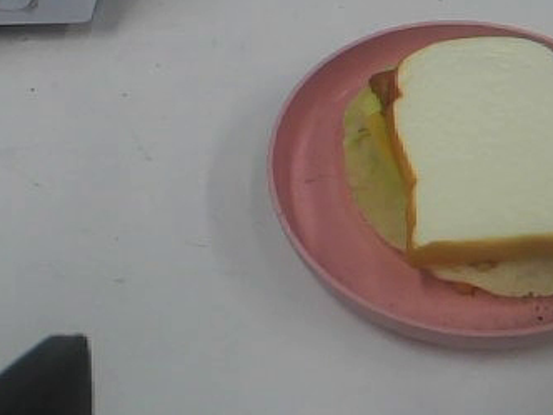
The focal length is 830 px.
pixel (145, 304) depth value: 41.6 cm
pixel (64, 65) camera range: 52.3 cm
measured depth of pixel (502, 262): 38.8 cm
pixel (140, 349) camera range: 40.1 cm
